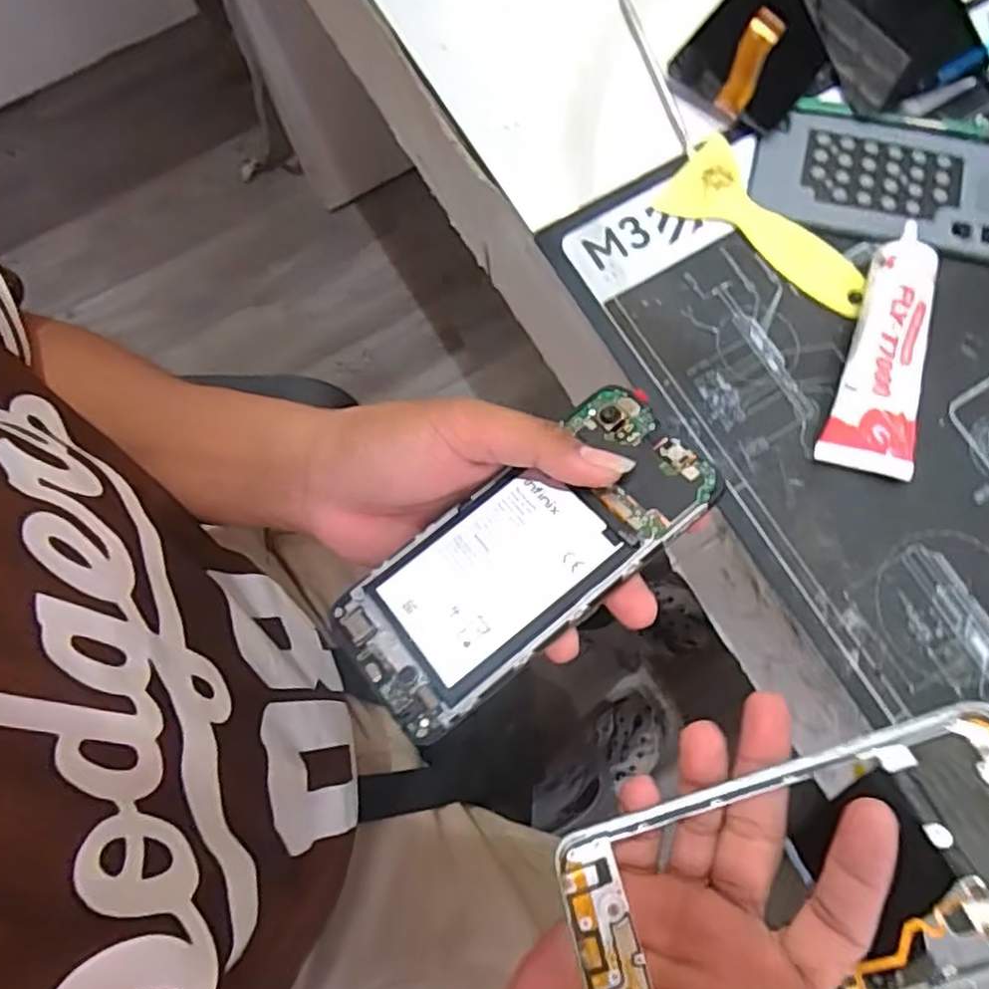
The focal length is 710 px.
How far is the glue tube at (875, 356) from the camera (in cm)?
35.0
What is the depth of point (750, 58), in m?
0.357
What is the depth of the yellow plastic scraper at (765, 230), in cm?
37.6
